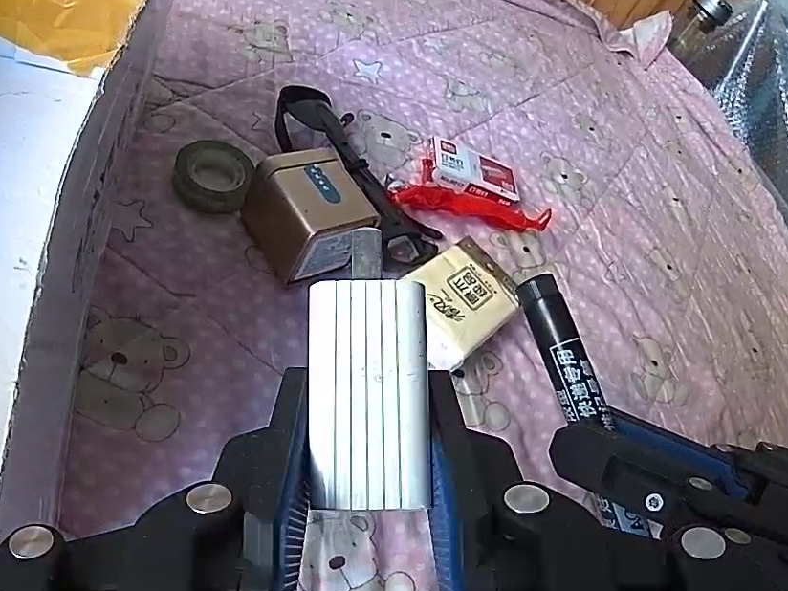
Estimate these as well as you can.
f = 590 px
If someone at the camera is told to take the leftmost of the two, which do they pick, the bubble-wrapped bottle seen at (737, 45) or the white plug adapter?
The white plug adapter
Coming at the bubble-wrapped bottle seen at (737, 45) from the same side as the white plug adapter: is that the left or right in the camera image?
Left
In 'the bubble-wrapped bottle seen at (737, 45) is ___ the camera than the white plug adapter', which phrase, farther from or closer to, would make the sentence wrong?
Closer to
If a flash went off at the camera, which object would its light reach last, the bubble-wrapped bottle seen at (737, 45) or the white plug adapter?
The bubble-wrapped bottle
